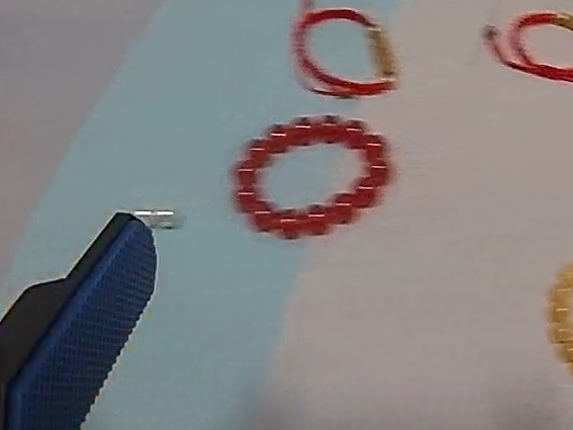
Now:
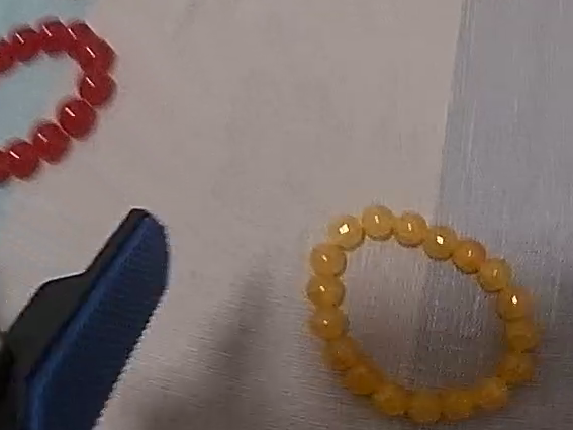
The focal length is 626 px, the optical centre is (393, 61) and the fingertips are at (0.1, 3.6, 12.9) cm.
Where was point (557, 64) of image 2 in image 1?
out of view
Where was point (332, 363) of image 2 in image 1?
[566, 358]
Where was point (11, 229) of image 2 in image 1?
[309, 273]
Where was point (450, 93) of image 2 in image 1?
out of view
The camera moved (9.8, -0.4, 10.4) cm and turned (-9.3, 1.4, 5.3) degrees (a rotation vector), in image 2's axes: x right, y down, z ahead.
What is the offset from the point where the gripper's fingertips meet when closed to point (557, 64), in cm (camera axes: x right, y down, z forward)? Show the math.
In image 1: out of view, so can't triangulate
Estimated depth ~ 21.1 cm
Right of the camera = (x - centre x) * depth / focal length = (557 - 393) * 21.1 / 626 = 5.5 cm
Down from the camera = (y - centre y) * depth / focal length = (64 - 61) * 21.1 / 626 = 0.1 cm
From the fingertips = (right, down, depth) - fingertips = (5.5, 0.1, 21.1) - (0.1, 3.6, 12.9) = (5.4, -3.5, 8.2) cm
If I closed now, would that point be between the fingertips? no
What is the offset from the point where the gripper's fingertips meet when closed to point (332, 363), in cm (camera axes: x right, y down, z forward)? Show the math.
In image 1: (566, 358)
Lens distortion: too large to triangulate
Estimated depth ~ 16.4 cm
Right of the camera ~ -1.7 cm
Down from the camera ~ 8.7 cm
From the fingertips = (right, down, depth) - fingertips = (-1.7, 8.7, 16.4) - (0.1, 3.6, 12.9) = (-1.8, 5.1, 3.5) cm
If I closed now, would that point be between the fingertips? no
